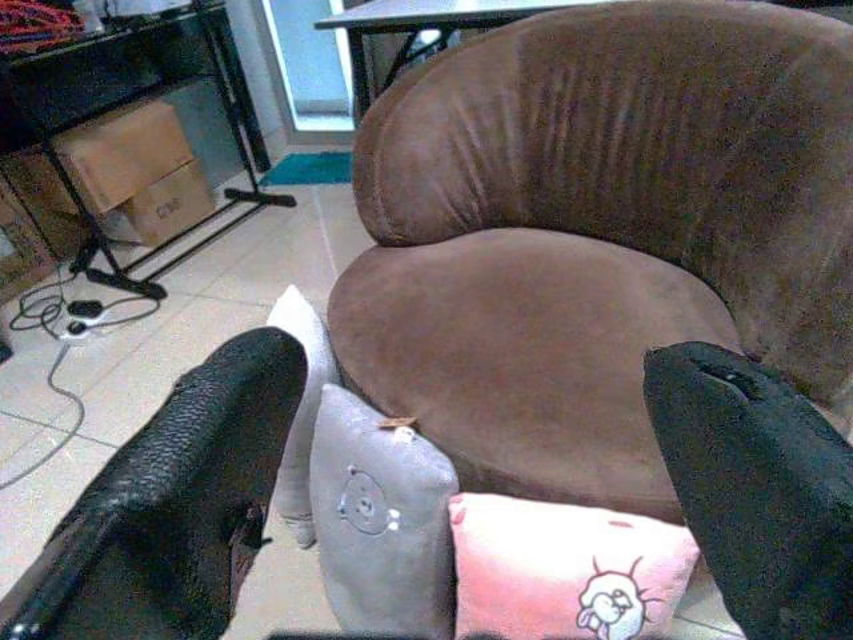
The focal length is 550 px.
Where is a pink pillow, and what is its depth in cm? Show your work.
Location: (573, 588)
Edge pixels: (455, 564), (691, 577)
Span in pixels = sqrt((691 - 455)**2 + (577 - 564)**2) = 236 px
Real span ~ 25.2 cm
Depth = focal length * real span / span in pixels = 550 * 25.2 / 236 = 58.7 cm
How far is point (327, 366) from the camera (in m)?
0.841
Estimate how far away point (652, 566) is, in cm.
56.9
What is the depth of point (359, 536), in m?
0.657
